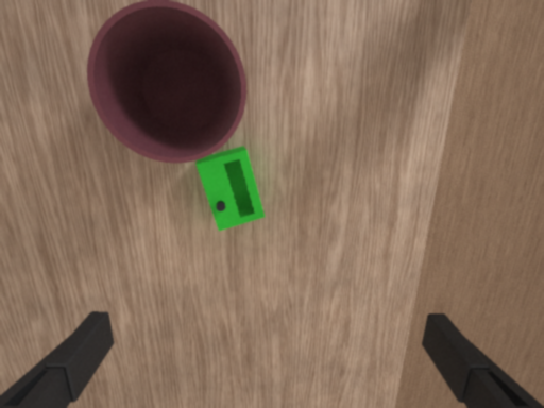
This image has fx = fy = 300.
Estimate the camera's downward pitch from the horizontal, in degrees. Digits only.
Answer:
68
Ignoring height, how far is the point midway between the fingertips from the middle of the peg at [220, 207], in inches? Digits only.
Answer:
1
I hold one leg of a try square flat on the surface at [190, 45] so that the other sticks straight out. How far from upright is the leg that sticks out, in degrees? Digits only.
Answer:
82
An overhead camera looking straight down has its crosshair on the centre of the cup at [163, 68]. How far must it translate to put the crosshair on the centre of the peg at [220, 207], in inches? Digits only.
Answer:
4
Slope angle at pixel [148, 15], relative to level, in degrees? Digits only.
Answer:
88
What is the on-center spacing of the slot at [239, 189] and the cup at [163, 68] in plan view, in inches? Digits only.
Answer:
4
